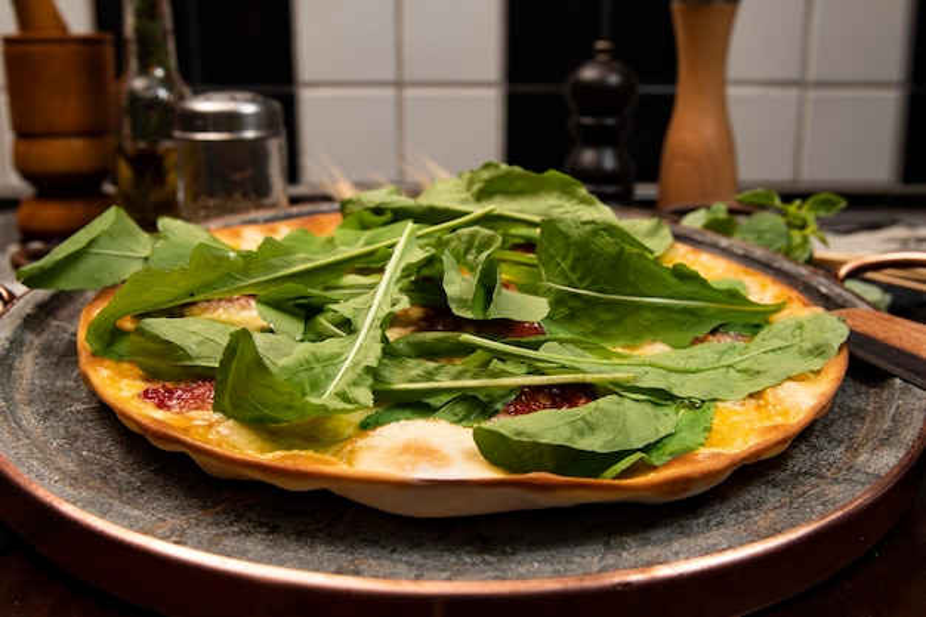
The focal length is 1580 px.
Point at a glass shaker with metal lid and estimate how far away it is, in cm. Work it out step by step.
Pixel: (230, 154)
Opposite edges: (222, 215), (237, 92)
Span in the image = √((237 - 222)² + (215 - 92)²) = 124 px
Real span ≈ 7.7 cm
Depth = focal length · real span / span in the image = 1580 · 7.7 / 124 = 98.1 cm
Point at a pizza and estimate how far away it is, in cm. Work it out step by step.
Pixel: (460, 355)
Opposite edges: (82, 338), (845, 367)
Span in the image = √((845 - 82)² + (367 - 338)²) = 764 px
Real span ≈ 32.0 cm
Depth = focal length · real span / span in the image = 1580 · 32.0 / 764 = 66.2 cm
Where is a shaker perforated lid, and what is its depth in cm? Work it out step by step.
Pixel: (228, 117)
Opposite edges: (176, 119), (281, 116)
Span in the image = √((281 - 176)² + (119 - 116)²) = 105 px
Real span ≈ 6.5 cm
Depth = focal length · real span / span in the image = 1580 · 6.5 / 105 = 97.8 cm
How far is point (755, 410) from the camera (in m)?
0.657
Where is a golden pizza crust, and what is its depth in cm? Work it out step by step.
Pixel: (450, 450)
Opposite edges: (130, 426), (829, 403)
Span in the image = √((829 - 130)² + (426 - 403)²) = 699 px
Real span ≈ 27.2 cm
Depth = focal length · real span / span in the image = 1580 · 27.2 / 699 = 61.5 cm
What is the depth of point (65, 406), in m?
0.674
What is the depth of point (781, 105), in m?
1.312
